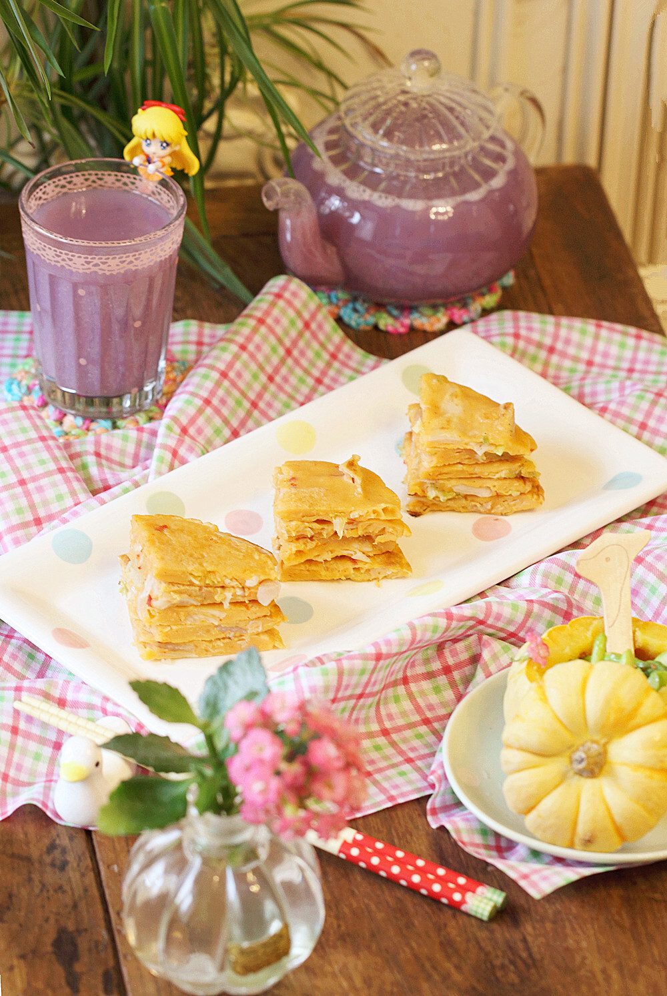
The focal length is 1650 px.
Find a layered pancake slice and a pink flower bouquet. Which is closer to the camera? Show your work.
Layered pancake slice: pixel (197, 591), depth ≈ 76.8 cm
Pink flower bouquet: pixel (241, 758), depth ≈ 56.7 cm
Compare the depths: 56.7 < 76.8
Closer to the camera: pink flower bouquet
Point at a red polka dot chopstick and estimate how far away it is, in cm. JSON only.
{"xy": [414, 872], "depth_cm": 68.1}
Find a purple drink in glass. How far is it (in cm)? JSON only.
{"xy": [101, 283], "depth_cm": 86.7}
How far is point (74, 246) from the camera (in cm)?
85.5
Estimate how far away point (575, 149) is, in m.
1.242
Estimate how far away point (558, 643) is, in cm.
70.1
